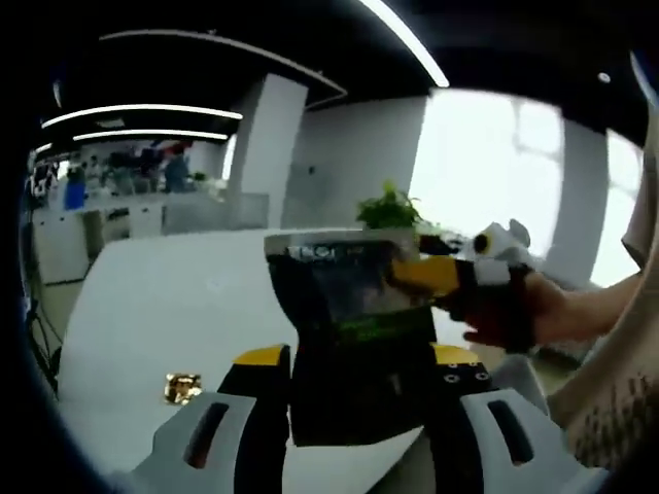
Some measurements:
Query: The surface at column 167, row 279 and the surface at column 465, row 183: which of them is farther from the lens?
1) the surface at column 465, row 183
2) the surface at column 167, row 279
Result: 1) the surface at column 465, row 183
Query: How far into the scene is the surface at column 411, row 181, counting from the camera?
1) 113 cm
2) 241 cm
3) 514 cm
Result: 2) 241 cm
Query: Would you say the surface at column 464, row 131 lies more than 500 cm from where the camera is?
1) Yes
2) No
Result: 2) No
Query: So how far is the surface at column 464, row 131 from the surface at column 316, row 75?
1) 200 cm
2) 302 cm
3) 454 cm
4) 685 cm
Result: 1) 200 cm
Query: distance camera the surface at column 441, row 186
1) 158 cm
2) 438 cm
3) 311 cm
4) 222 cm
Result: 4) 222 cm
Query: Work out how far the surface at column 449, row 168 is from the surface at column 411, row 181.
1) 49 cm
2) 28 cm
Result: 1) 49 cm
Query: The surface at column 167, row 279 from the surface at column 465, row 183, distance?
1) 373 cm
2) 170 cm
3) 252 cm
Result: 3) 252 cm
